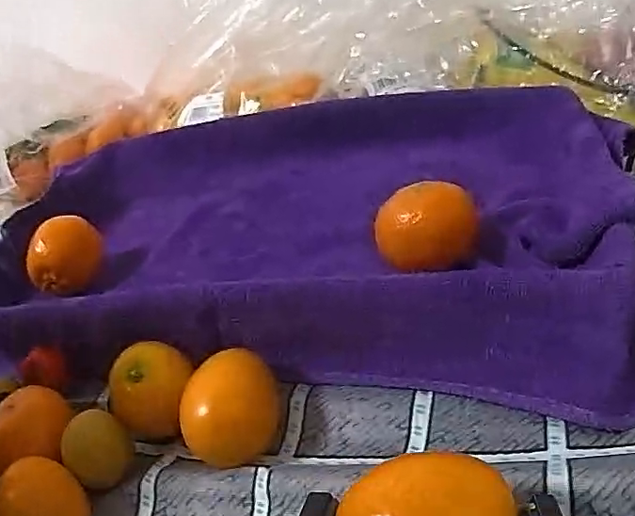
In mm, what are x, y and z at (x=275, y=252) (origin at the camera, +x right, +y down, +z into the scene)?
(-20, -3, 280)

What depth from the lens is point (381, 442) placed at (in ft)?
0.56

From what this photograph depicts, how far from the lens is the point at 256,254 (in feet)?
0.93

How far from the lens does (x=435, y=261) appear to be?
221 mm

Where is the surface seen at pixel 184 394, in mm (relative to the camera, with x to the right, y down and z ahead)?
(-43, 42, 179)

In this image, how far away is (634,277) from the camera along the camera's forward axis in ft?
0.51

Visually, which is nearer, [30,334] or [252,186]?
[30,334]

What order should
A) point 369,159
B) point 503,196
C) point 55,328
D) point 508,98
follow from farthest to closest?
1. point 369,159
2. point 508,98
3. point 503,196
4. point 55,328

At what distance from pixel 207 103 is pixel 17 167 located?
0.19m

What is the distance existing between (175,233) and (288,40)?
0.669ft

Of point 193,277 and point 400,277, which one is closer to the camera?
point 400,277

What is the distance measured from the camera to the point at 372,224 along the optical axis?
0.28 metres

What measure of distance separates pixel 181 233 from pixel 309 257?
95 mm

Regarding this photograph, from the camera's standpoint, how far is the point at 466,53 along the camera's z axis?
36.5cm

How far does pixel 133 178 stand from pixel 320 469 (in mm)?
298

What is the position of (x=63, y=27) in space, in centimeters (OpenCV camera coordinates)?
(-28.1, -25.5, 55.3)

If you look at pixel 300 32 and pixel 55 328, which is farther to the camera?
pixel 300 32

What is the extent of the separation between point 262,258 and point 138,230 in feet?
0.37

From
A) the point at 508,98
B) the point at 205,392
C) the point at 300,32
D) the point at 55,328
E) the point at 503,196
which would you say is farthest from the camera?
the point at 300,32

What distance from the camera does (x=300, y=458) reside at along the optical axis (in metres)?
0.17

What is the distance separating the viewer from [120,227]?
363 millimetres

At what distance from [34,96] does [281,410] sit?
38.1 cm

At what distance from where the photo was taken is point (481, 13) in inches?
14.44
